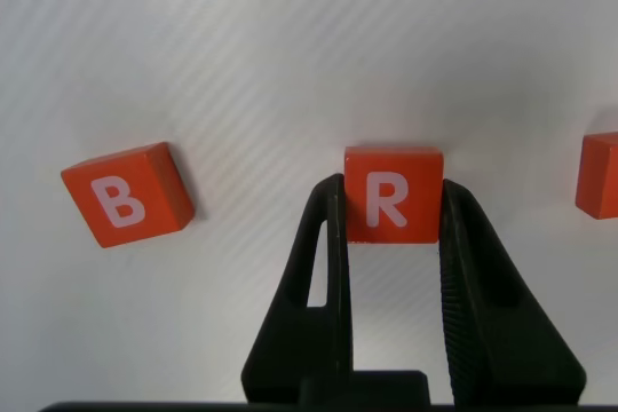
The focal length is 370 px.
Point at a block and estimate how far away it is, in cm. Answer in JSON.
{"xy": [126, 188], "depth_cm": 12.1}
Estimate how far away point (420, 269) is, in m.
0.156
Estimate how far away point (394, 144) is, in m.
0.136
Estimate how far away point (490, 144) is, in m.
0.138
